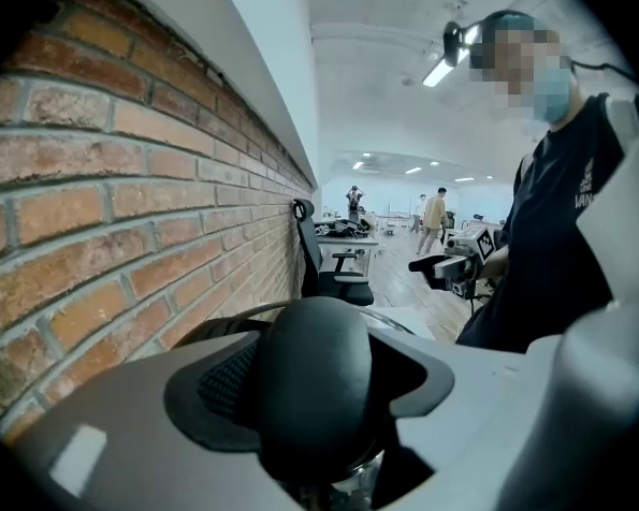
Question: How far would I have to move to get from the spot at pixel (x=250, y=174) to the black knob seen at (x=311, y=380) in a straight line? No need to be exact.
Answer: A string stretched from the spot at pixel (x=250, y=174) to the black knob seen at (x=311, y=380) would measure 24 inches.

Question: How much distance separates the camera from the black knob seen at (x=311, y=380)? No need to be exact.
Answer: The estimated depth of the black knob seen at (x=311, y=380) from the camera is 3 inches.

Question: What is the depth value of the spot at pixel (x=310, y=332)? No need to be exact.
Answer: The spot at pixel (x=310, y=332) appears at a camera distance of 4 inches.

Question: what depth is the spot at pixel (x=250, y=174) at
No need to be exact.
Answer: In camera coordinates, the spot at pixel (x=250, y=174) has a depth of 20 inches.

